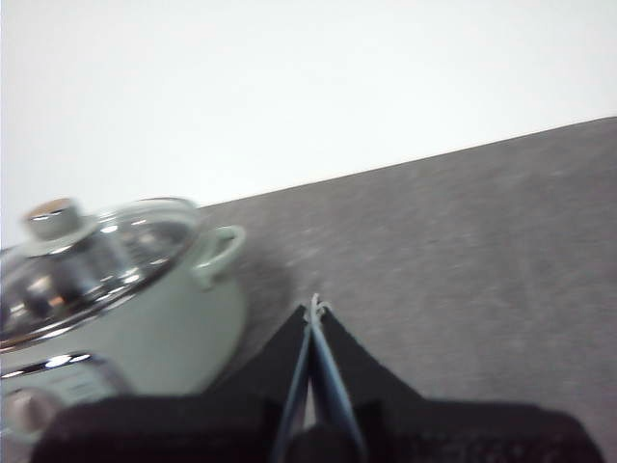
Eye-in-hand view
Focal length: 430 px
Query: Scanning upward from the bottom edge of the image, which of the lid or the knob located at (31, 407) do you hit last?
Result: the lid
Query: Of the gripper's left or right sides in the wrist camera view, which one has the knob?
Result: left
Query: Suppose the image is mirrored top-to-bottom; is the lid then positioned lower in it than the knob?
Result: yes
